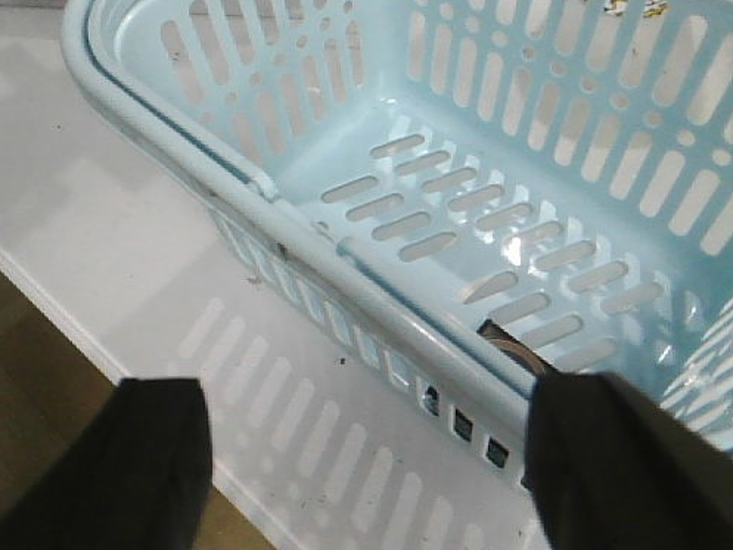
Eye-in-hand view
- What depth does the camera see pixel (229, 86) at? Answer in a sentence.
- The distance between the lens and pixel (229, 86) is 38.2 centimeters.
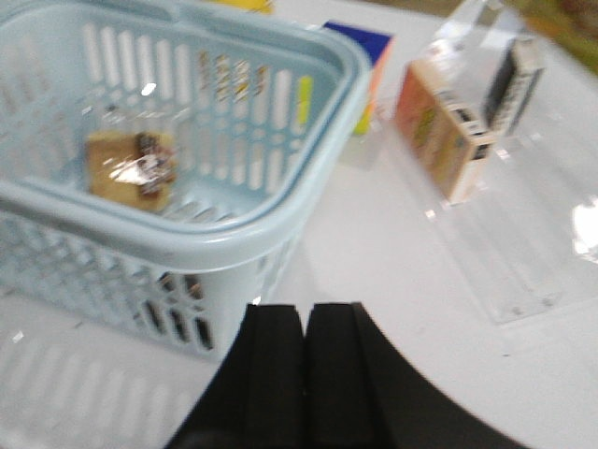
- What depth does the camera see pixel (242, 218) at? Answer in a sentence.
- The distance between the lens and pixel (242, 218) is 22.4 centimeters.
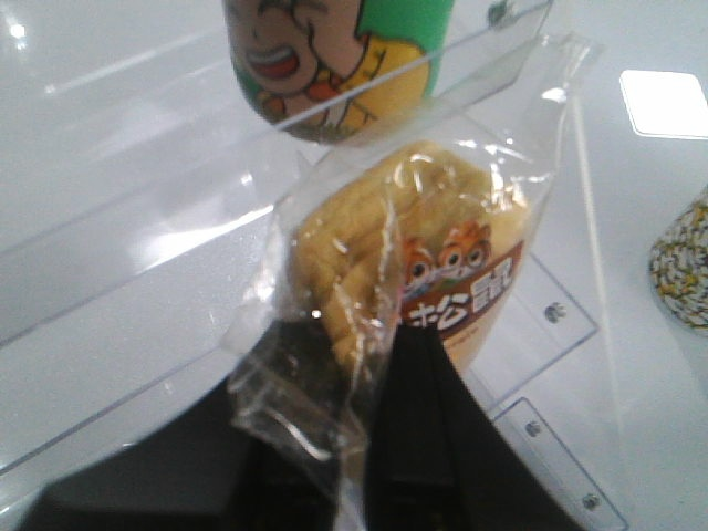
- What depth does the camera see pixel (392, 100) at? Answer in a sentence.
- The distance between the lens and pixel (392, 100) is 17.2 centimeters.
